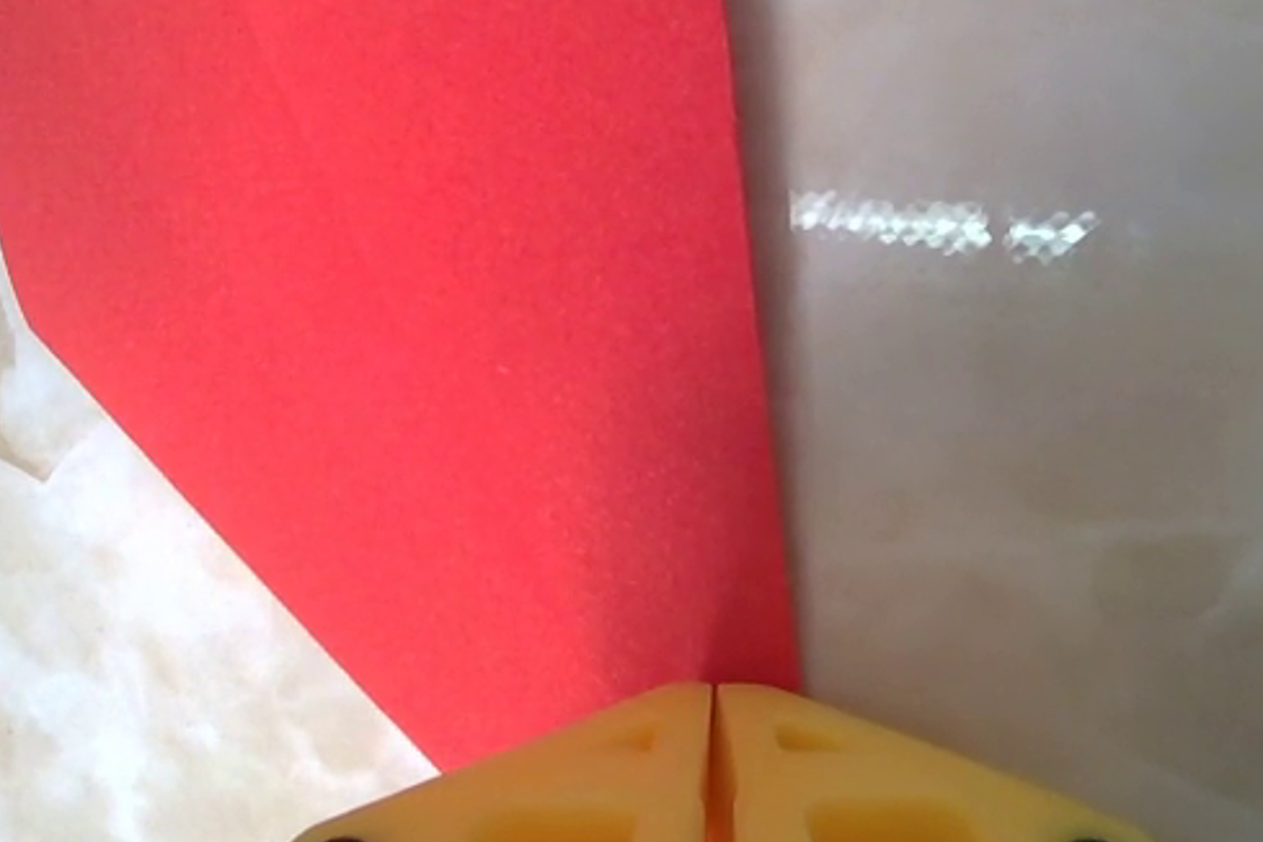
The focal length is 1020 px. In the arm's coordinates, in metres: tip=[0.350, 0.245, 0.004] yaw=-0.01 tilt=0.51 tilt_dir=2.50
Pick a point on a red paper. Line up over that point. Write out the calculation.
Red paper: pixel (334, 9)
Going straight down, the gripper lands at: (728, 733)
Gap right in the image ≈ -0.039 m
Gap up in the image ≈ 0.067 m
Image right, in the arm's axes = (cos(yaw), sin(yaw)) = (cos(-0.01), sin(-0.01)) = (1.000, -0.010)
Image up, in the arm's axes = (-sin(yaw), cos(yaw)) = (0.010, 1.000)
Move = gap right * image right + gap up * image up = -0.039 * (1.000, -0.010) + 0.067 * (0.010, 1.000) = (-0.038, 0.067) m
New position = tip + move = (0.350, 0.245) + (-0.038, 0.067) = (0.312, 0.312) m
Length of the move = sqrt((-0.038)^2 + 0.067^2) = 0.077 m
Lined up already (within 0.02 m)? 0.077 >= 0.02, so no
